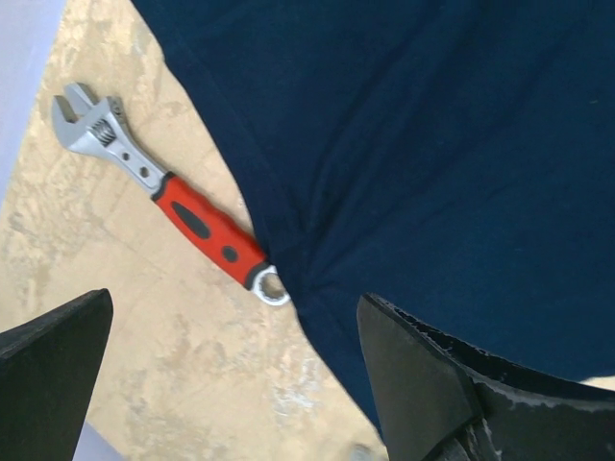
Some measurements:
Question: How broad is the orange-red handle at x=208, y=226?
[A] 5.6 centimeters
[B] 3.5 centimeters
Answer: [B] 3.5 centimeters

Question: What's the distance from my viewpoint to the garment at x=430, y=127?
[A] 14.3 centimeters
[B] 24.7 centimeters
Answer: [B] 24.7 centimeters

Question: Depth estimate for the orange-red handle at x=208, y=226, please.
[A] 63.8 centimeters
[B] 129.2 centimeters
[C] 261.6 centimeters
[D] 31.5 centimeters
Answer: [D] 31.5 centimeters

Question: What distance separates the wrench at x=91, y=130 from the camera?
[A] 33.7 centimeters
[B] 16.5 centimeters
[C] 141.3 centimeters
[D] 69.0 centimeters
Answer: [A] 33.7 centimeters

